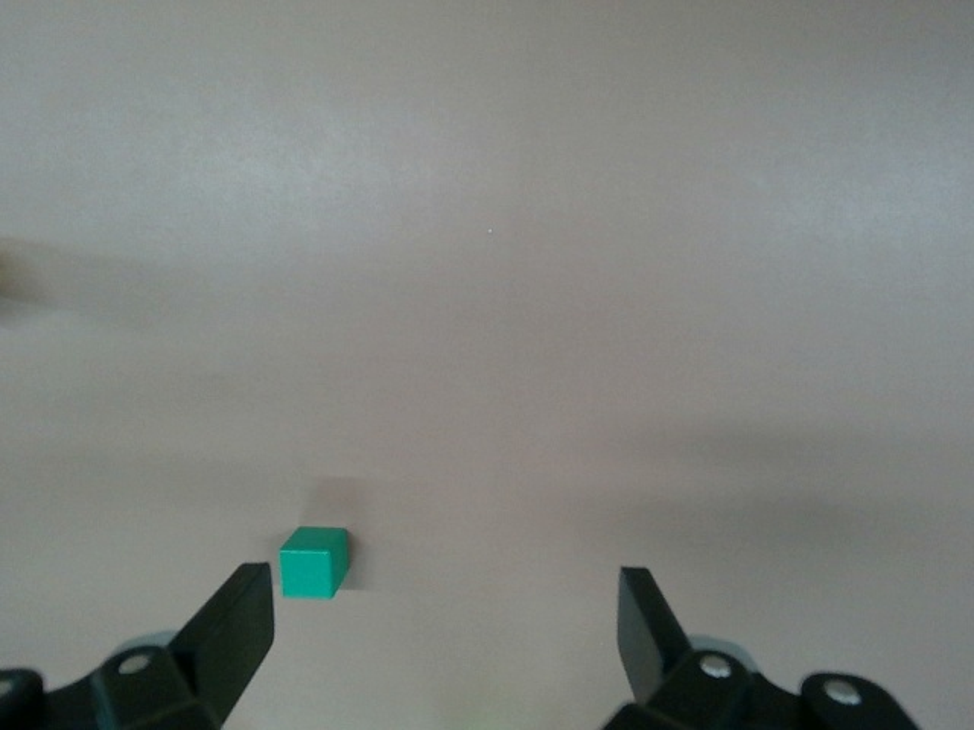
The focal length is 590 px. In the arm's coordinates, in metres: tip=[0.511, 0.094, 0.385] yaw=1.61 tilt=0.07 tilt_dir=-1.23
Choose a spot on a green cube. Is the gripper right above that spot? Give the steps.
Green cube: at (315, 551)
Spot straight below the gripper: (503, 374)
Offset right in the image ≈ -0.172 m
Offset up in the image ≈ -0.158 m
Image right, in the arm's axes = (cos(yaw), sin(yaw)) = (cos(1.61), sin(1.61)) = (-0.039, 0.999)
Image up, in the arm's axes = (-sin(yaw), cos(yaw)) = (-0.999, -0.039)
Move = offset right · image right + offset up · image up = -0.172 · (-0.039, 0.999) + (-0.158) · (-0.999, -0.039) = (0.165, -0.166) m
Target = tip + move = (0.511, 0.094) + (0.165, -0.166) = (0.676, -0.072) m
Distance to move = √(0.165² + (-0.166)²) = 0.234 m
Lined up (within 0.02 m)? 0.234 ≥ 0.02, so no
